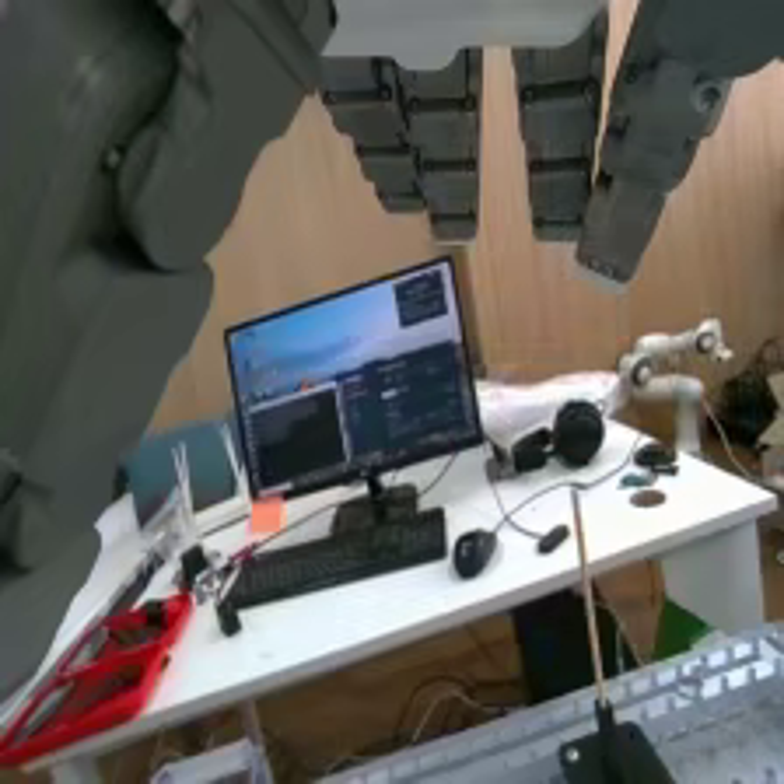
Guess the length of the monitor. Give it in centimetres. 53.4
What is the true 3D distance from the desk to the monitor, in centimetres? 41.6
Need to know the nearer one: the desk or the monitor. desk
